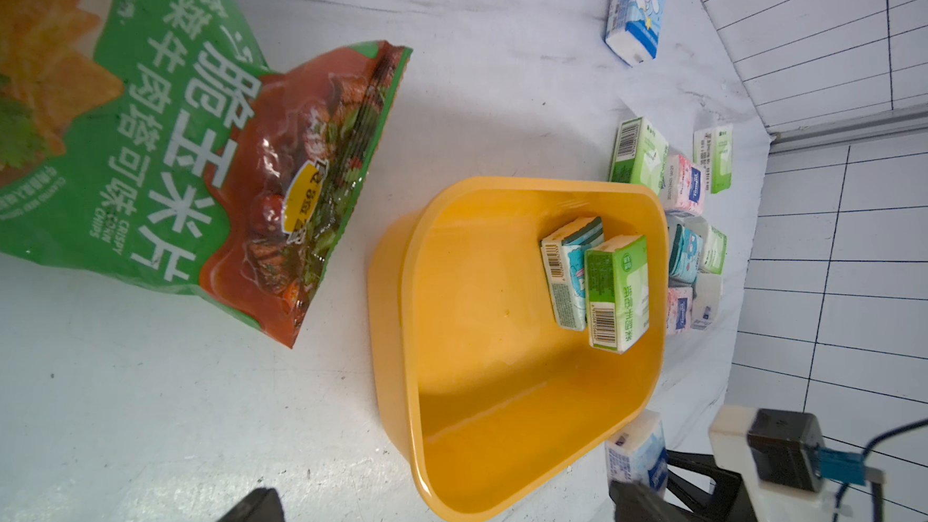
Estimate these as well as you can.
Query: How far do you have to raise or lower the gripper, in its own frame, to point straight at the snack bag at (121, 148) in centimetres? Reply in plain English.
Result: Moving 7.8 centimetres up aligns it.
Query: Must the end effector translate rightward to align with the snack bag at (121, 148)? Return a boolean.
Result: False
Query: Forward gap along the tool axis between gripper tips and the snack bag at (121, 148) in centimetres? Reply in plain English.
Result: 4.9 centimetres in the pointing direction.
